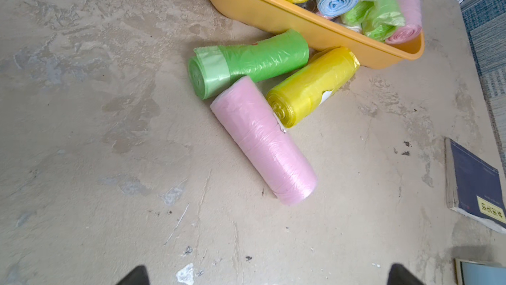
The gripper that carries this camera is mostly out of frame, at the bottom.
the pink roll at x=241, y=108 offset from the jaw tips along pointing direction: 6.5 in
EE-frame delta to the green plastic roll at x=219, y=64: left: 2.0 in / up: 1.5 in / forward: 7.4 in
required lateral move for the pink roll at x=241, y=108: left
